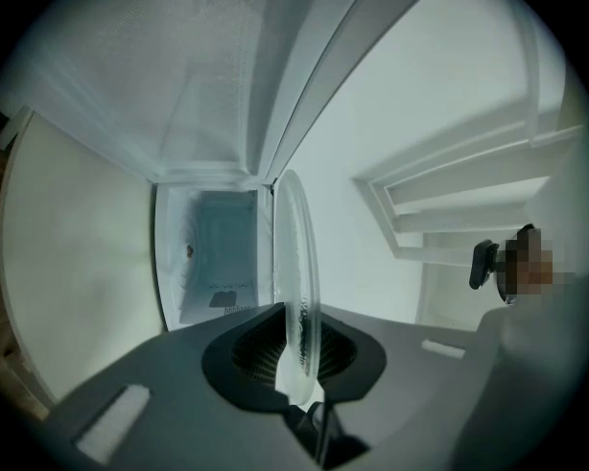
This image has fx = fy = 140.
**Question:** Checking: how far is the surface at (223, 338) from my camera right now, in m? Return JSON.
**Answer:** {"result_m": 0.061}

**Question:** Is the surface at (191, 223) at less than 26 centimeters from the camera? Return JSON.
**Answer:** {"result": false}

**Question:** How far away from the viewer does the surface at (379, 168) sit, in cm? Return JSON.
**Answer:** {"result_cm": 70.9}

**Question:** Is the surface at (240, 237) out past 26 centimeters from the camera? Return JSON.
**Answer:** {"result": true}

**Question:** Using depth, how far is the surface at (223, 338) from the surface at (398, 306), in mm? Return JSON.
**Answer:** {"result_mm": 1452}

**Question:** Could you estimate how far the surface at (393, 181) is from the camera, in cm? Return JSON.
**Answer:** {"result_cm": 86.6}

